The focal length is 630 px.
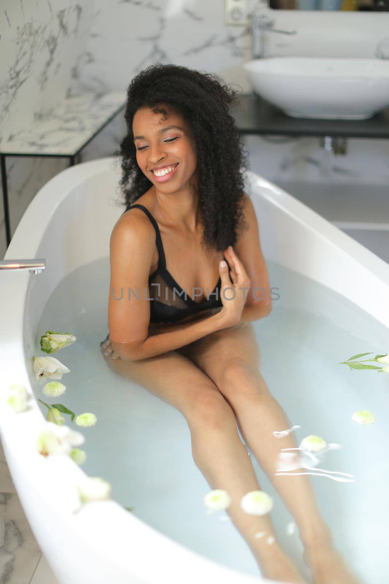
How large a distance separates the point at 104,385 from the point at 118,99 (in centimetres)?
195

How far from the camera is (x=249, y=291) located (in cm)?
171

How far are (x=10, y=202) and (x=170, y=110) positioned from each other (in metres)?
1.26

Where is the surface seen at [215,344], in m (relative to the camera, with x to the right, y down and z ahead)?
(0.05, 0.13, 1.55)

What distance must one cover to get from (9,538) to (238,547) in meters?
0.62

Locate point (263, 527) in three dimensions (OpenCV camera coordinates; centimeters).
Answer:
(12, 39, 105)

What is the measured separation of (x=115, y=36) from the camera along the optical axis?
9.89ft

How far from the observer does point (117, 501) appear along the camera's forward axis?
1.10 meters

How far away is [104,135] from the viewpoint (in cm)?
321

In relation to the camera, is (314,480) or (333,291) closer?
(314,480)

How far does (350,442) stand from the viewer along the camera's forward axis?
51.1 inches

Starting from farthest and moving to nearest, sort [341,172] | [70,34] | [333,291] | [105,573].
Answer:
[341,172] → [70,34] → [333,291] → [105,573]

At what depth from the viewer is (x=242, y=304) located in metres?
1.53

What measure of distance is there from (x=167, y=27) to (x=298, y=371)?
2.04m

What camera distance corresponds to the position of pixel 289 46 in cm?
295

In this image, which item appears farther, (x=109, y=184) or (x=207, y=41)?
(x=207, y=41)

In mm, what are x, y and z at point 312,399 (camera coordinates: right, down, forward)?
(275, 249, 1465)

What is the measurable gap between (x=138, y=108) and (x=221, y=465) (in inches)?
31.9

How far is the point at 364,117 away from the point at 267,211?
2.81 feet

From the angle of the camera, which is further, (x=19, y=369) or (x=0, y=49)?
(x=0, y=49)

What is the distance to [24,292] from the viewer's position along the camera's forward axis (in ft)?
4.59

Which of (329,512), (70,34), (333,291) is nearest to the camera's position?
(329,512)

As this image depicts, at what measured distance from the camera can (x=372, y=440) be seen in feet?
4.31
